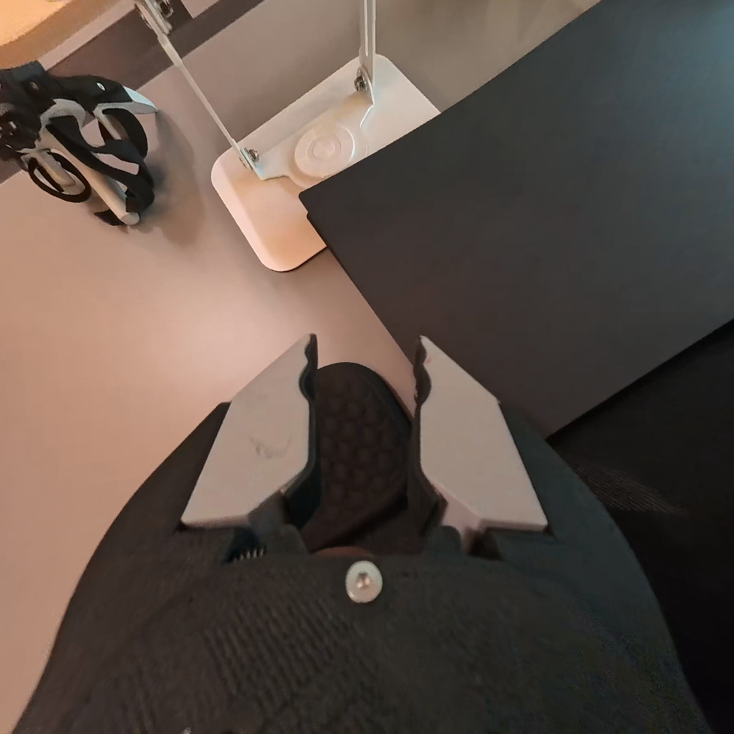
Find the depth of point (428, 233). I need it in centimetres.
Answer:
Around 26.6 centimetres.
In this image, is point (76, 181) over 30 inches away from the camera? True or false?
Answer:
False.
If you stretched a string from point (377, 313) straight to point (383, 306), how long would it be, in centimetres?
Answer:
Around 0.8 centimetres.
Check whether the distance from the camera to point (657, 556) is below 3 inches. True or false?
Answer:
False.
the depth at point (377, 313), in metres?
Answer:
Around 0.259 metres.
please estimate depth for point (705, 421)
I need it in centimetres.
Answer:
Around 16.2 centimetres.
